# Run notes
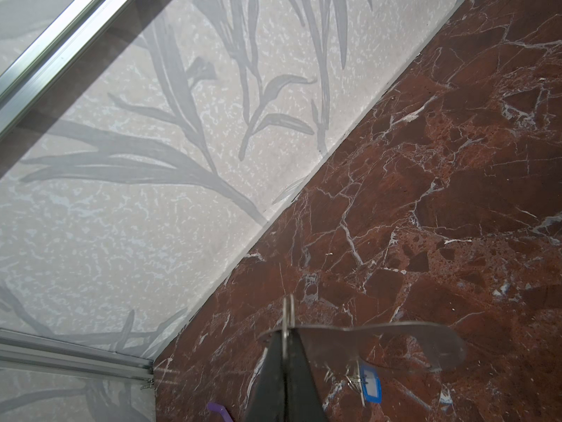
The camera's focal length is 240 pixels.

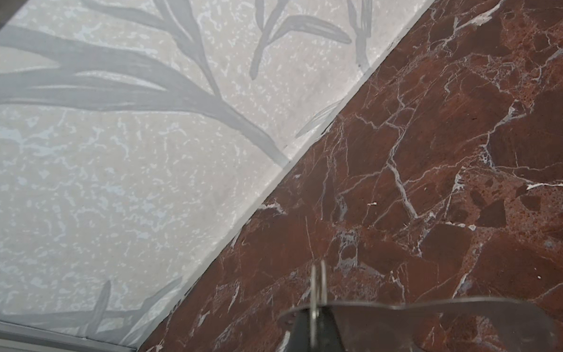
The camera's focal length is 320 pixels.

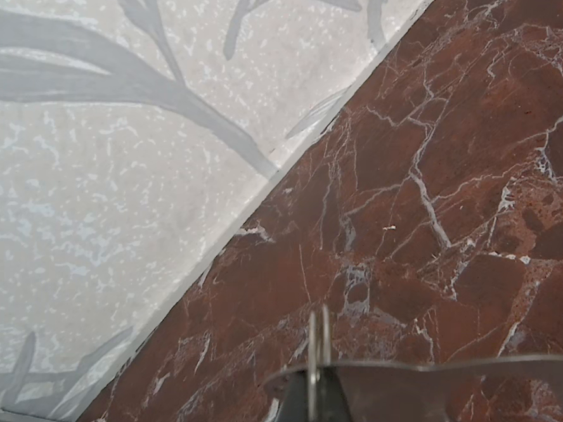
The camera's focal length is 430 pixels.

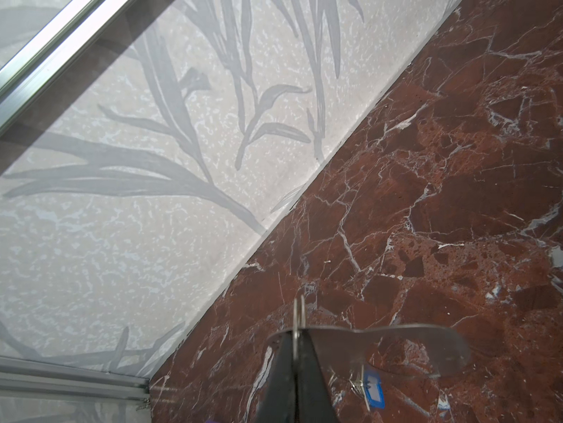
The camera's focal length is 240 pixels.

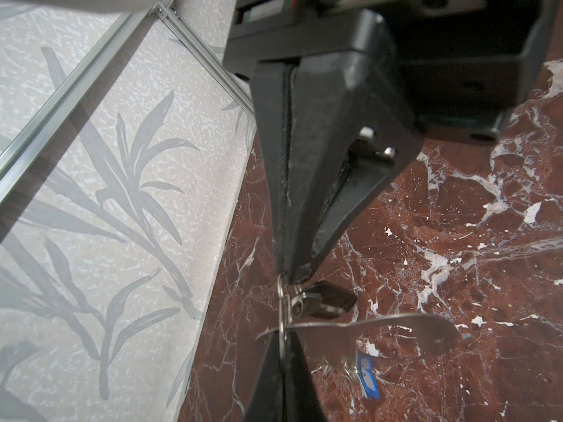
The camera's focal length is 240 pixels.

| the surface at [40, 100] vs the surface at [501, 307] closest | surface at [501, 307] |
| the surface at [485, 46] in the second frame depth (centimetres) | 36.5 |
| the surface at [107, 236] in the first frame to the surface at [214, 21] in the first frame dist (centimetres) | 36.5 |
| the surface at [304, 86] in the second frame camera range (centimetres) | 49.4 |
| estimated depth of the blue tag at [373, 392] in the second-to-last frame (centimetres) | 25.1 |
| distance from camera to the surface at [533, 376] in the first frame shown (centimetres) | 19.4 |
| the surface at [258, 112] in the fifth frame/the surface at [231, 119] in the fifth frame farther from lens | surface at [231, 119] in the fifth frame |
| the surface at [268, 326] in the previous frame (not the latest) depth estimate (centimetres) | 38.1 |
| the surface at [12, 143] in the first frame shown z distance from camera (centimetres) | 31.1 |
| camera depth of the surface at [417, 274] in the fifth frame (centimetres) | 31.3 |
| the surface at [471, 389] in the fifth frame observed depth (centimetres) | 23.9 |
